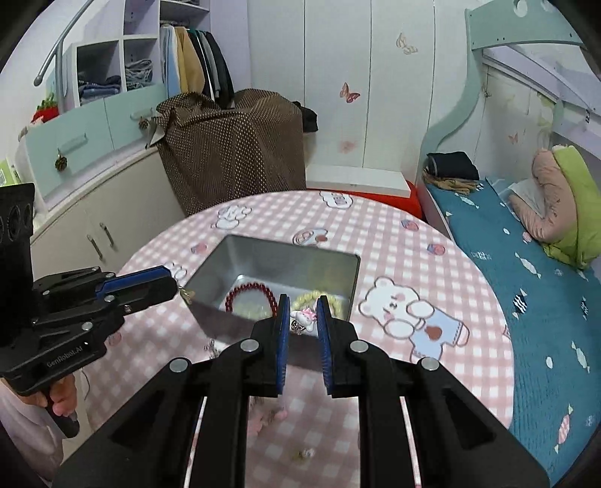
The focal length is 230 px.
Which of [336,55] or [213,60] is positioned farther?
[336,55]

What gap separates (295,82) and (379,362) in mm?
1521

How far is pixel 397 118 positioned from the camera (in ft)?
3.886

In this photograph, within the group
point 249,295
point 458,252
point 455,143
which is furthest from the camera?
point 455,143

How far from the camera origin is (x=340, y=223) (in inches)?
14.76

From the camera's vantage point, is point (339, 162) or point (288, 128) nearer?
point (288, 128)

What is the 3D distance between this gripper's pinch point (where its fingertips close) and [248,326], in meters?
0.063

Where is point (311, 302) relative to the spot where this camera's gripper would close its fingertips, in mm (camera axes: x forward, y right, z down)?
(116, 10, 26)

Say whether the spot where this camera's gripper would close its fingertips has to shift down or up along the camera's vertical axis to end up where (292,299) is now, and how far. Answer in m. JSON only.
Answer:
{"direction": "down", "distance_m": 0.025}

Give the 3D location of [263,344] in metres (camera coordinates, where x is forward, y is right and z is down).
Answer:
(0.082, -0.014, 0.038)

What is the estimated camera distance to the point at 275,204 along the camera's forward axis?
1.415 feet

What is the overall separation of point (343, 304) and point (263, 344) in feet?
0.569

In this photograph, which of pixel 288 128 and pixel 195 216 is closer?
pixel 195 216

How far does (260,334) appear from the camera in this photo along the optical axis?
0.290 ft

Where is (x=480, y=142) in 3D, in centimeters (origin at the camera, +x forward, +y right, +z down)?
(107.7, 119.4, -67.1)

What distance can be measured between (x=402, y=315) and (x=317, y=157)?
140.7 centimetres

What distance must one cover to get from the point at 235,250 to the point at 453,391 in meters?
0.243

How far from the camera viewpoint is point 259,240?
23.7 cm

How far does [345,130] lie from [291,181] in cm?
58.9

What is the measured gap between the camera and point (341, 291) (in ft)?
0.808

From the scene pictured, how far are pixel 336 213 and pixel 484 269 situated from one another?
2.155 feet

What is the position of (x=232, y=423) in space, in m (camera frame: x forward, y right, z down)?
(0.045, -0.018, 0.047)

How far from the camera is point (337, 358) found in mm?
76

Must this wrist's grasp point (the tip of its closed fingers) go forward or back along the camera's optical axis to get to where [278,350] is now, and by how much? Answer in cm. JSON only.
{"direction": "back", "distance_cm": 5.0}

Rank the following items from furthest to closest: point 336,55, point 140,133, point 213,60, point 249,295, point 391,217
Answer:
point 336,55 → point 213,60 → point 140,133 → point 391,217 → point 249,295

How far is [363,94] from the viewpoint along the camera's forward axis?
1148mm

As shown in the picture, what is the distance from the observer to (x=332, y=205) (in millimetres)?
419
